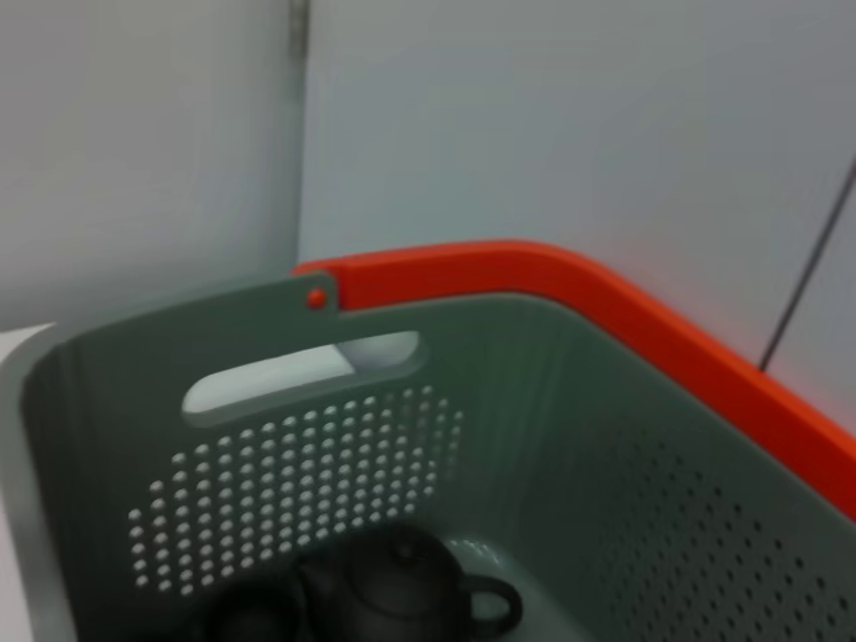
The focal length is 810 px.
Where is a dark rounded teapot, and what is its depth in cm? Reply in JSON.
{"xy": [391, 587], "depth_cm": 38.3}
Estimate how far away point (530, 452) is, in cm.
43.4
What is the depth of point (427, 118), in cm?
49.5
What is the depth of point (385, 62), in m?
0.518
